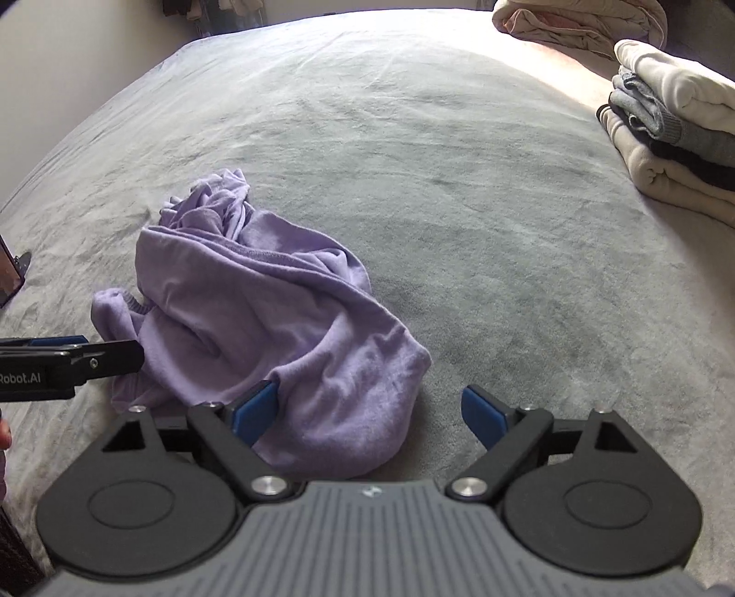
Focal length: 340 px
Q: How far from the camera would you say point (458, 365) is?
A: 18.0 cm
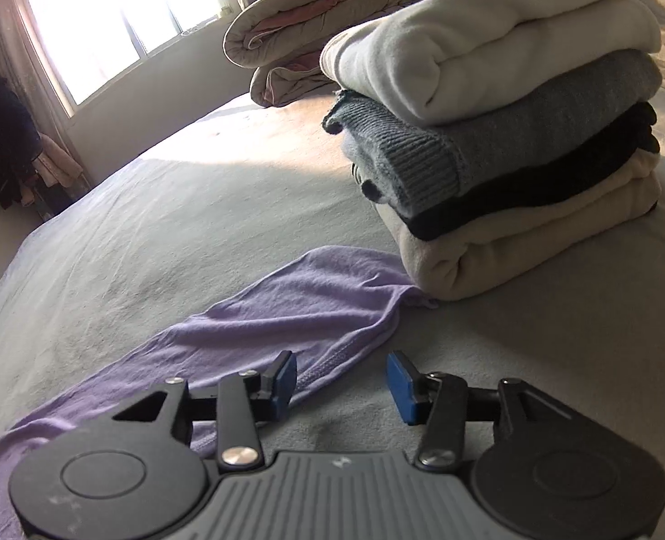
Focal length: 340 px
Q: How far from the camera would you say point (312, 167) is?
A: 36.3 cm
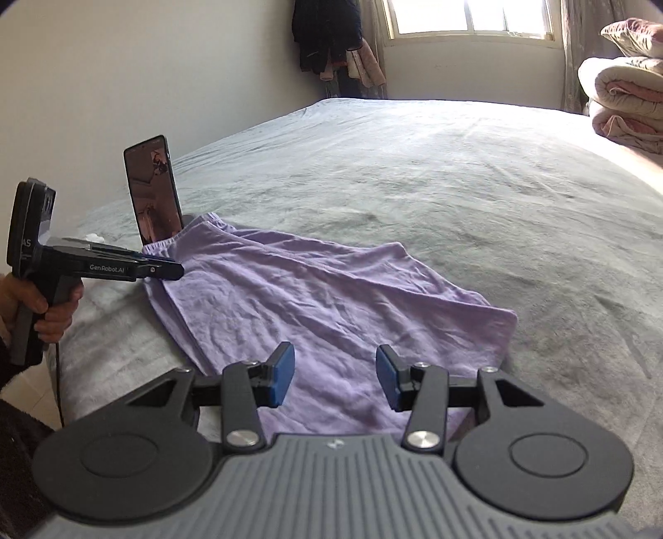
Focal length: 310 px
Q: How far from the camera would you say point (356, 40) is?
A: 190.0 cm
